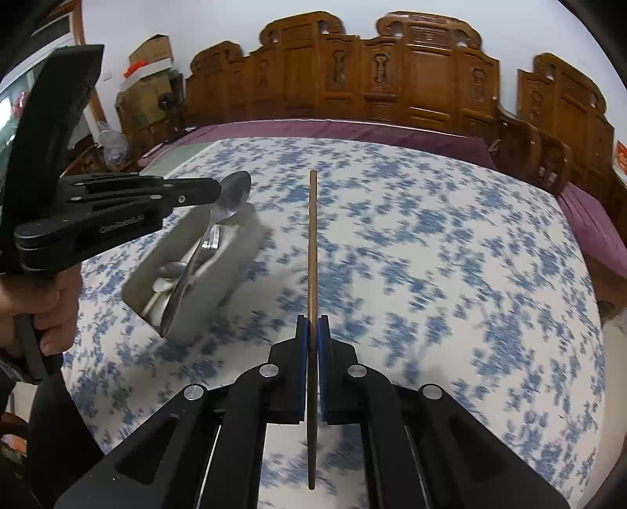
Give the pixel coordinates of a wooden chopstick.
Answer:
(312, 243)

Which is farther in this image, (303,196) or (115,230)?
(303,196)

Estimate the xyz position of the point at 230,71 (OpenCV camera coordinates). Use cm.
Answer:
(-54.5, -128.9, 115.9)

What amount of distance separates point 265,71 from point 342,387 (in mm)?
1598

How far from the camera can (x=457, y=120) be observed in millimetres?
823

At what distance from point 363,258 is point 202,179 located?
214 millimetres

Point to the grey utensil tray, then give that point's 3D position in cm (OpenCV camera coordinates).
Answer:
(239,251), at (-9.1, -1.7, 29.4)

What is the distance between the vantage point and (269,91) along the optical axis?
3.794ft

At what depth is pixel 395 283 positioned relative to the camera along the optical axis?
0.892 feet

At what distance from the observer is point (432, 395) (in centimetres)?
6.3

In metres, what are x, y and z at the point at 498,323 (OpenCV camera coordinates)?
(0.217, 0.069, 0.213)

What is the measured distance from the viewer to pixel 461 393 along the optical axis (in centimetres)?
17.6

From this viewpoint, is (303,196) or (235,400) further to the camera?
(303,196)

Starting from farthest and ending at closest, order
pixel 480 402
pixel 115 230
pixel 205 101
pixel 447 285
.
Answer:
1. pixel 205 101
2. pixel 447 285
3. pixel 480 402
4. pixel 115 230

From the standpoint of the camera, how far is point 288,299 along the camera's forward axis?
0.276m

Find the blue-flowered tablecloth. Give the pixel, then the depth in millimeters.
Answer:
(431, 243), 306 millimeters

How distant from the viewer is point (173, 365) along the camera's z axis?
0.229m

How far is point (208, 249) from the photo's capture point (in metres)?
0.337

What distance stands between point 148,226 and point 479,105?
1.276m

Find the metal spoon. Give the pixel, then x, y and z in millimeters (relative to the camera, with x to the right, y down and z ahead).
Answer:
(231, 196), at (-64, -54, 180)

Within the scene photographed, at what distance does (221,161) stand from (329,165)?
1.031 feet
